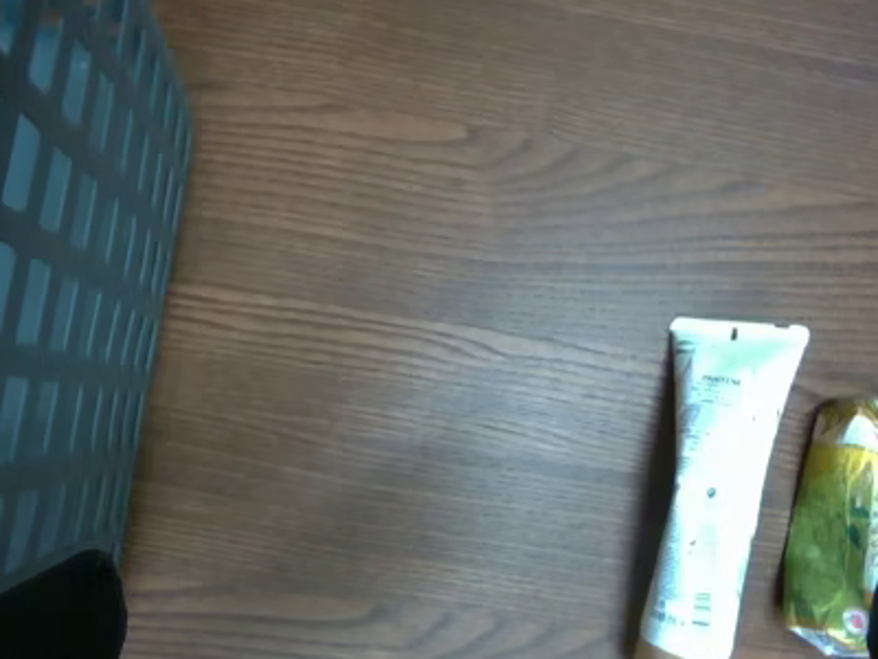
* **the tube at <734, 356> axial distance ahead of gripper:** 28.2 cm
* **sideways offset of the tube at <734, 356> from fingertips:** 13.8 cm right
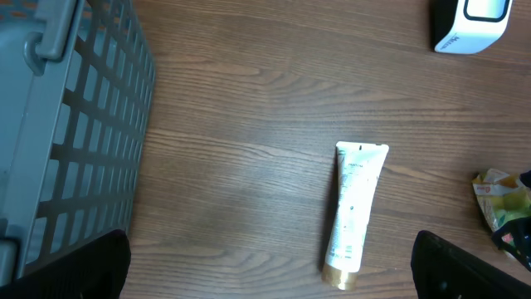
* **the tube at <360, 156> axial distance ahead of gripper:** 28.5 cm
* **sideways offset of the tube at <360, 156> from fingertips:** 13.9 cm right
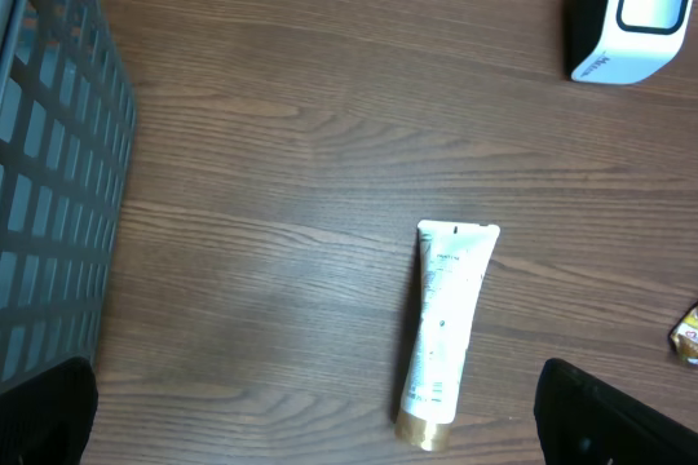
* **the tube at <455, 243> axial distance ahead of gripper:** 28.5 cm
* **sideways offset of the tube at <455, 243> from fingertips:** 13.9 cm right
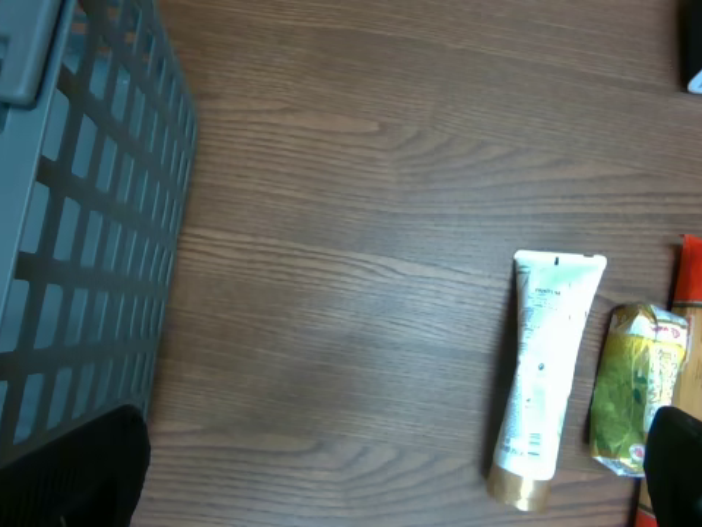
* **the tube at <557, 277> axial distance ahead of gripper:** 28.1 cm
* **sideways offset of the tube at <557, 277> from fingertips:** 14.0 cm right
